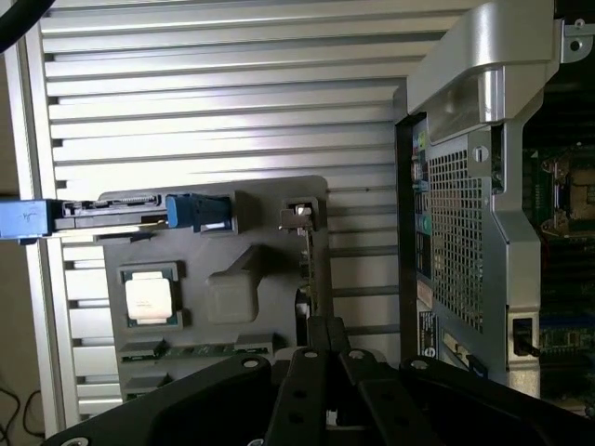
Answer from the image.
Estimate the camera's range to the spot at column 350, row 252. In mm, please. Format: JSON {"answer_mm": 356}
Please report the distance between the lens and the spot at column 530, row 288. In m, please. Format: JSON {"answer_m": 0.184}
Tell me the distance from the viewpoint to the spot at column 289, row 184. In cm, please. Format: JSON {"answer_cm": 34.6}
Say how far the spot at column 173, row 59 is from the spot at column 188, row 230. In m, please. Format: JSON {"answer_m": 0.163}
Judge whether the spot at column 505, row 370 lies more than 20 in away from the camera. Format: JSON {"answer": false}
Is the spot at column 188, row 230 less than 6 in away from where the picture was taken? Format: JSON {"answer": false}
